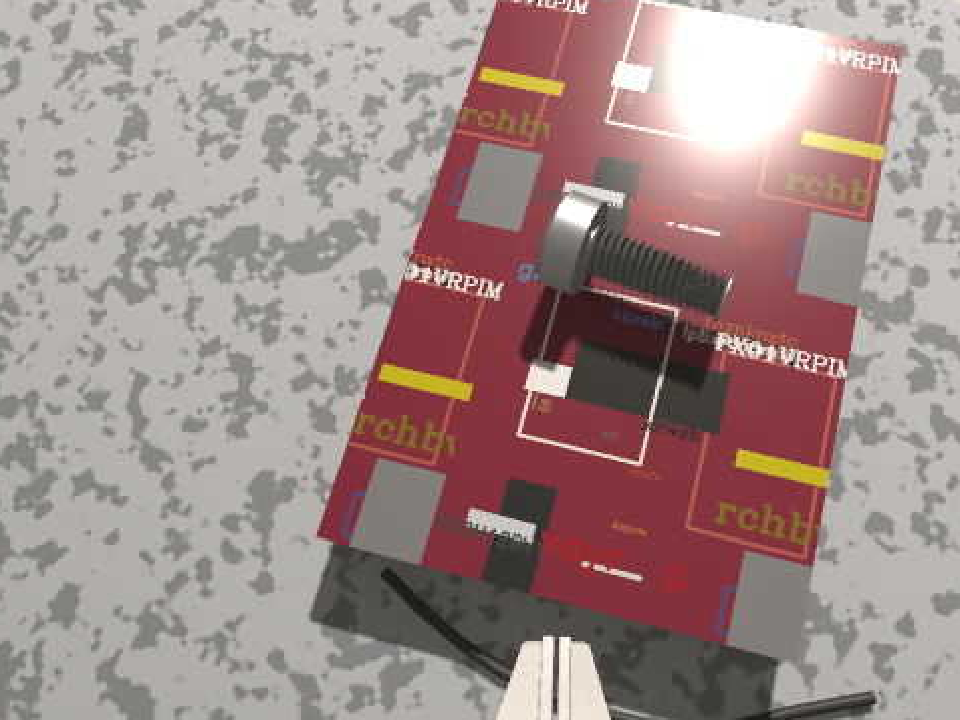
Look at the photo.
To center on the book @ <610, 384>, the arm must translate right.
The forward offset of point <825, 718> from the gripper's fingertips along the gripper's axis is 6.4 centimeters.
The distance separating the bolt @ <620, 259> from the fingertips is 13.6 centimeters.
